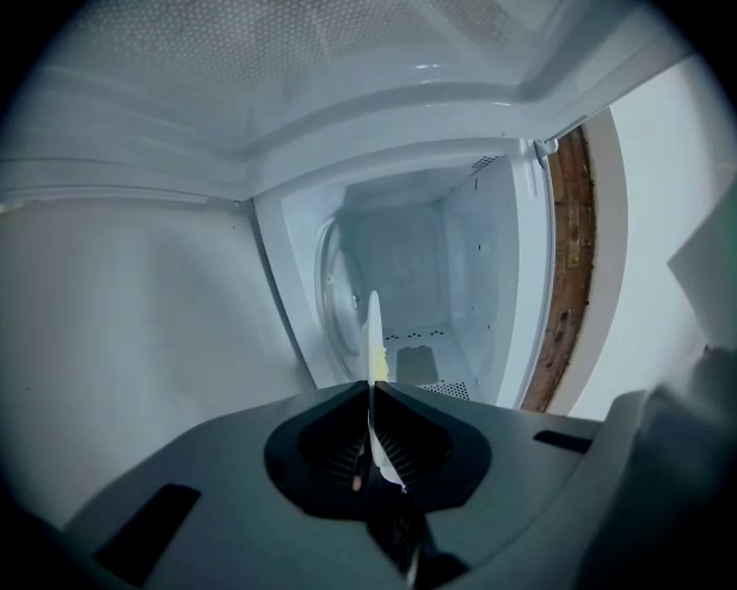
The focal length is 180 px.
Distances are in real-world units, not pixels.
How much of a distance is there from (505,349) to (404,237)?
0.892ft

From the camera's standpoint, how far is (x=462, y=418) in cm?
5.7

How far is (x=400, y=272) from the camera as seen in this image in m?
0.375

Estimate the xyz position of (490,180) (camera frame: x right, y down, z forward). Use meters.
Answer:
(0.104, -0.097, 0.120)

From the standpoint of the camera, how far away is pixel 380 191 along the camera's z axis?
25.5cm

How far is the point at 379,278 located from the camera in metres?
0.384

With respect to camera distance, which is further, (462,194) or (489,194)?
(462,194)

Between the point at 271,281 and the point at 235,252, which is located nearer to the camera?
the point at 235,252

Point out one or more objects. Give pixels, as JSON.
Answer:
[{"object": "turntable", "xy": [337, 299]}]

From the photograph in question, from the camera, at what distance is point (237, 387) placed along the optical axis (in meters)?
0.105

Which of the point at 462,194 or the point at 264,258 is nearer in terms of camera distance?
the point at 264,258

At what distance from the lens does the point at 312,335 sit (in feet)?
0.547

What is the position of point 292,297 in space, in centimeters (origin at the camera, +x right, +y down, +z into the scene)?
(-6.9, 0.3, 15.6)

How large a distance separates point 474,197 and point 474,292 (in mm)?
151

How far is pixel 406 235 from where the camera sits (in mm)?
350

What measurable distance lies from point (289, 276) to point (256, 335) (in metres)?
0.057

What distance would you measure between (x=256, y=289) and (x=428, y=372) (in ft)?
0.935

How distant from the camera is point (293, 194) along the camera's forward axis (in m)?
0.123
